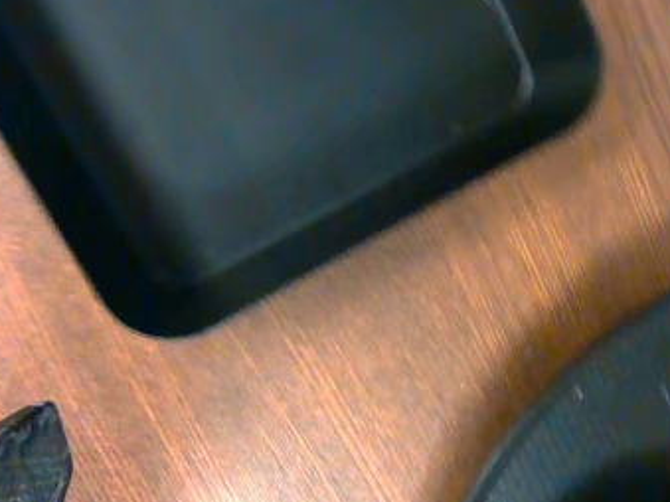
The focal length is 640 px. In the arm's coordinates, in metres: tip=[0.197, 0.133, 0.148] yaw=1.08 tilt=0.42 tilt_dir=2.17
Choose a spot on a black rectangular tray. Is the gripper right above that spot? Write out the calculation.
Black rectangular tray: pixel (269, 36)
Going straight down, the gripper lands at: (310, 275)
Offset right in the image ≈ -0.012 m
Offset up in the image ≈ 0.084 m
Image right, in the arm's axes = (cos(yaw), sin(yaw)) = (cos(1.08), sin(1.08)) = (0.471, 0.882)
Image up, in the arm's axes = (-sin(yaw), cos(yaw)) = (-0.882, 0.471)
Move = offset right × image right + offset up × image up = -0.012 × (0.471, 0.882) + 0.084 × (-0.882, 0.471) = (-0.080, 0.029) m
Goal = tip + move = (0.197, 0.133) + (-0.080, 0.029) = (0.117, 0.162) m
Length of the move = √((-0.080)² + 0.029²) = 0.085 m
Lined up (within 0.02 m)? 0.085 ≥ 0.02, so no
